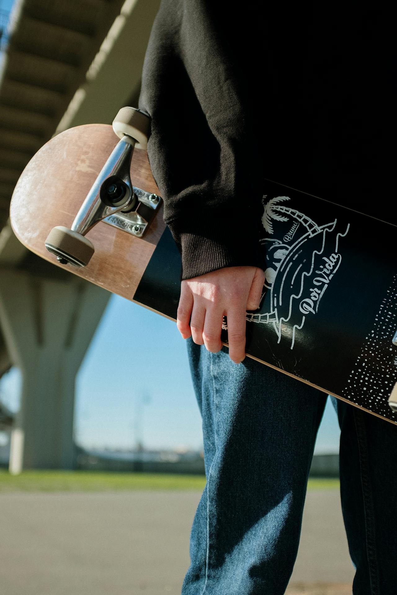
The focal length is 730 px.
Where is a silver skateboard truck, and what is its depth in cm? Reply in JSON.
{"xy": [109, 195], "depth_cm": 86.2}
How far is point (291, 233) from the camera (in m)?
0.831
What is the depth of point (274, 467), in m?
0.777
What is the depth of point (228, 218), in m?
0.766
